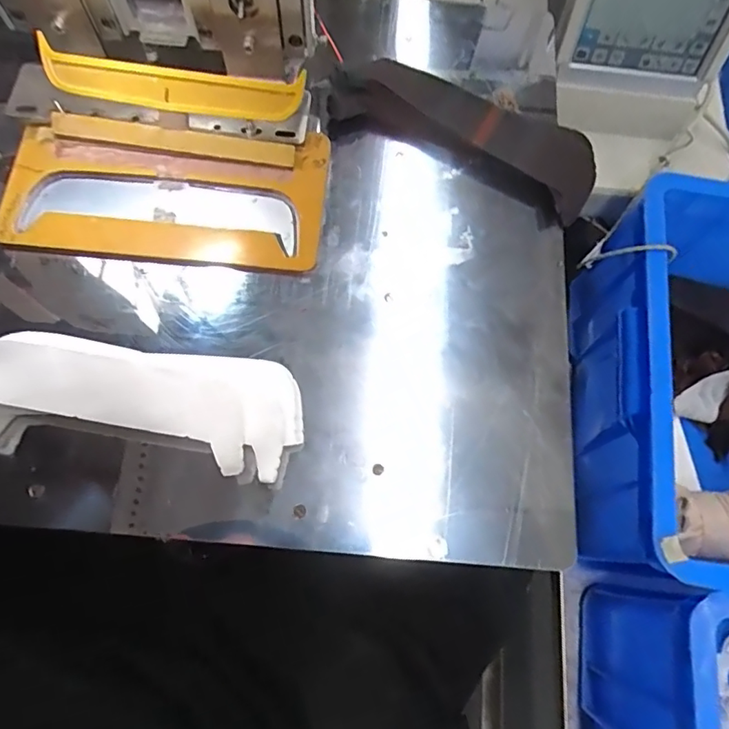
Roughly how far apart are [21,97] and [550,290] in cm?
40.8

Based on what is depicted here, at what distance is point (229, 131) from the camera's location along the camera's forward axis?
404 mm

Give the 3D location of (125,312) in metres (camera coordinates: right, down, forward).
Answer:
(-0.245, -0.053, 0.559)

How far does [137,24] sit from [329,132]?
155mm

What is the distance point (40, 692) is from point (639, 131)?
2.259 ft

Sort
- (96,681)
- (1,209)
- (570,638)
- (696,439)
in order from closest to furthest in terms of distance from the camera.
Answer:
1. (96,681)
2. (1,209)
3. (570,638)
4. (696,439)

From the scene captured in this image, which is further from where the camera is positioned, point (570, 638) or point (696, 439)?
point (696, 439)

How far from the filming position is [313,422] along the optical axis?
0.353m

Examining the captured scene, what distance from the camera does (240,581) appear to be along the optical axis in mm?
342

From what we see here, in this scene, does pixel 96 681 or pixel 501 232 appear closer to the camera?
pixel 96 681

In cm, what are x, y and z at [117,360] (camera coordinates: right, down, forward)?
(-14.5, -0.3, 32.0)

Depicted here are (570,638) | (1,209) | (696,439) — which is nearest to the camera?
(1,209)

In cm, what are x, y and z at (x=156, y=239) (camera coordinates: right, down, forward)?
(-14.6, -8.8, 38.3)

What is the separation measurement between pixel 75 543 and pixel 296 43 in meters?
0.364

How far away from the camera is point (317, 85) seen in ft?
1.415

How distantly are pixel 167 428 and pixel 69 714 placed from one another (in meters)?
0.177

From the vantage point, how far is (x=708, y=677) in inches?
15.02

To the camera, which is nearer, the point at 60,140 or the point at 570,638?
the point at 60,140

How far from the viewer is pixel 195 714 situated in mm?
350

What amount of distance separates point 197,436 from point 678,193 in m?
0.474

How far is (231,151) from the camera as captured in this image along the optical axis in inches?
15.85

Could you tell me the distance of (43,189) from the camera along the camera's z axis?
385 millimetres

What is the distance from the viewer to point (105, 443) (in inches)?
14.74
